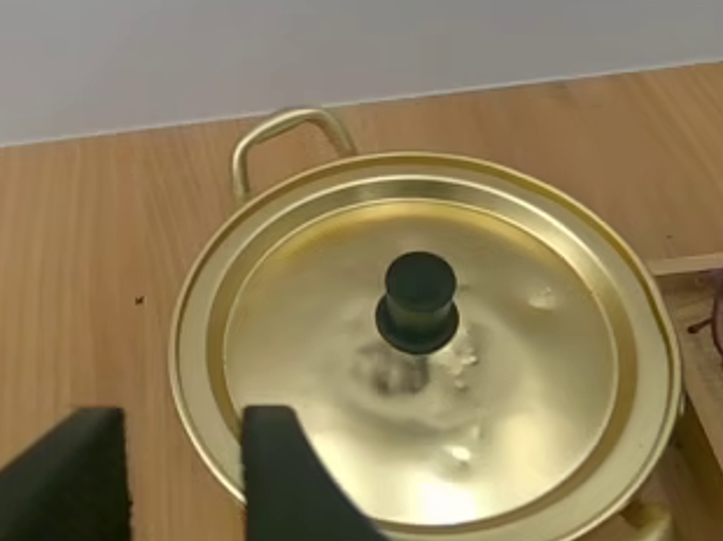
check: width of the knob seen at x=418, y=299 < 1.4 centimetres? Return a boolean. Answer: false
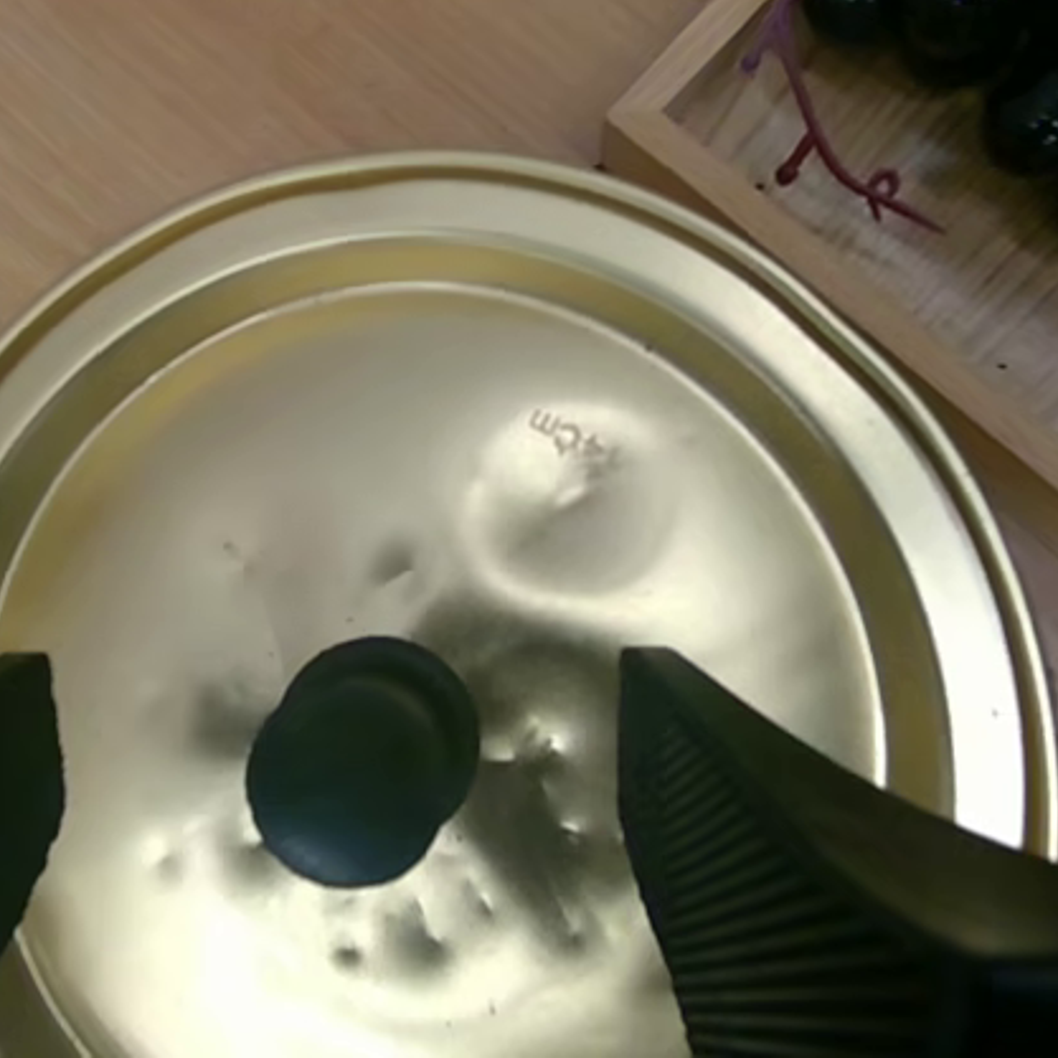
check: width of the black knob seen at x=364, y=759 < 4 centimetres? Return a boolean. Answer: true
